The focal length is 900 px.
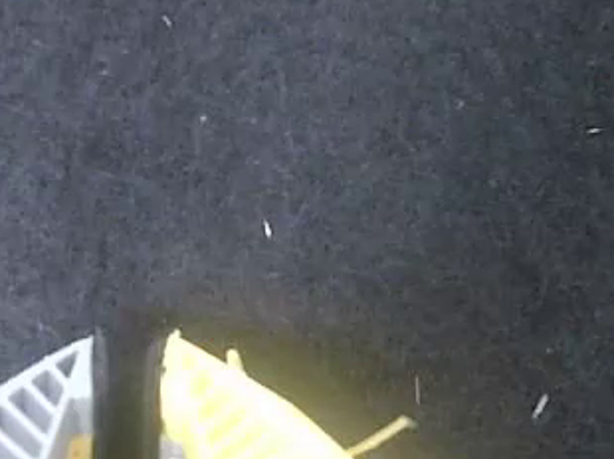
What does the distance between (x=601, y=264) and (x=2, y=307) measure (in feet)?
0.297

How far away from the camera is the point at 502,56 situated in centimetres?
14.3

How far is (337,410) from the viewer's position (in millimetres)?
135

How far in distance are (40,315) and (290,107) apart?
48mm

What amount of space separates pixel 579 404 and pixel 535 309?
0.016 m

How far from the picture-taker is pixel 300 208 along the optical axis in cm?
13.5

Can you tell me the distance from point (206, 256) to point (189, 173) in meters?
0.013

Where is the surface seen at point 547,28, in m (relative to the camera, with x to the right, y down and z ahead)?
(0.036, -0.031, 0.145)

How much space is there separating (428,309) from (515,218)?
0.77 inches

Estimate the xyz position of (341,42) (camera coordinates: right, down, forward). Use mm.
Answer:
(5, -28, 137)

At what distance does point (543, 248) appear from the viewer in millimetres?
144

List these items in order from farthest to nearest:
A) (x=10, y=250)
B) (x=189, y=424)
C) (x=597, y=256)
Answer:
(x=597, y=256) > (x=10, y=250) > (x=189, y=424)

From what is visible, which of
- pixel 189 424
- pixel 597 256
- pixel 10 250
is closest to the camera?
pixel 189 424

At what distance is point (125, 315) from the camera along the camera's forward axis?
128 mm

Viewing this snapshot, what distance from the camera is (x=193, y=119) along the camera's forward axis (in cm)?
13.1

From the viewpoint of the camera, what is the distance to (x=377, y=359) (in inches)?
5.39

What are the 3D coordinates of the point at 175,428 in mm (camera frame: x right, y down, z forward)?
(-16, 24, 107)

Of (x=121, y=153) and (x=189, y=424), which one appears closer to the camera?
(x=189, y=424)

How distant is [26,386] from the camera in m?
0.105

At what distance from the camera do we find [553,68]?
0.145m

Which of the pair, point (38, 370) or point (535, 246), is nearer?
point (38, 370)

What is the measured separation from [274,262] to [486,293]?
0.033 metres
